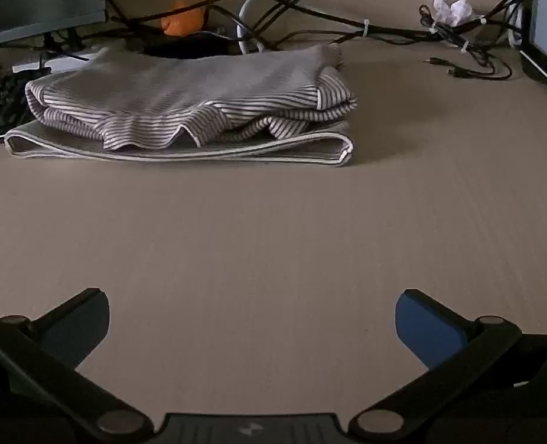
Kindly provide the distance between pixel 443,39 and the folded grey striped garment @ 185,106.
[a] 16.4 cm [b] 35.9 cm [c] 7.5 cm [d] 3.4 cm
b

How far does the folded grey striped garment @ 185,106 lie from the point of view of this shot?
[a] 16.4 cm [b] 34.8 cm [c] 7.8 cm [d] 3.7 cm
b

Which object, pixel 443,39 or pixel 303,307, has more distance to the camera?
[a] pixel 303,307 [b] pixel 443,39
b

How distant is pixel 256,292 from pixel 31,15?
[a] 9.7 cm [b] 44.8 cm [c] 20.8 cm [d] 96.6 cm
b

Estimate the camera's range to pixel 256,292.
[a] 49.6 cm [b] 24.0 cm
b

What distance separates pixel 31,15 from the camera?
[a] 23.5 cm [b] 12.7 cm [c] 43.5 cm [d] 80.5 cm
c

